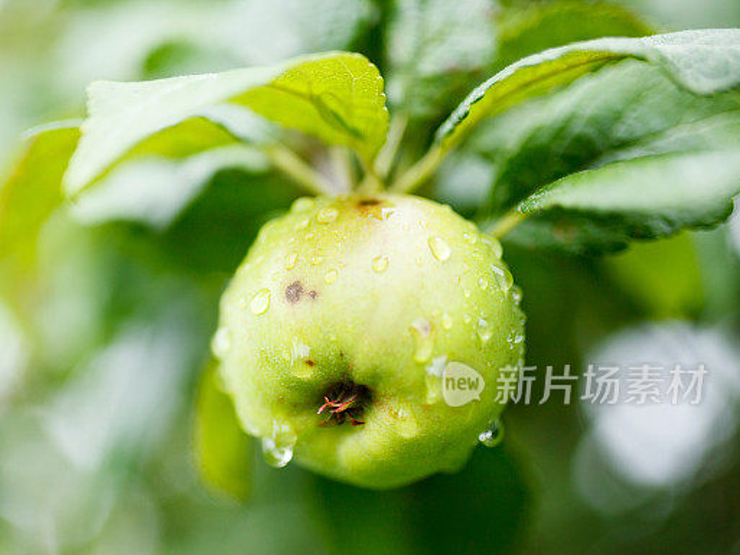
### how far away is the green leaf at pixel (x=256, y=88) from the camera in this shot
24.9 centimetres

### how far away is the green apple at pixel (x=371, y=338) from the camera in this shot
24.4 centimetres

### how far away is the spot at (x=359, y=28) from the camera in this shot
29.1 centimetres

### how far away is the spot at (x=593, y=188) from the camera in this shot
25.2 centimetres

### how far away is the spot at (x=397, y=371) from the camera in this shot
24.4 centimetres

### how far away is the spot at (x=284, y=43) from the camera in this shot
29.5 centimetres

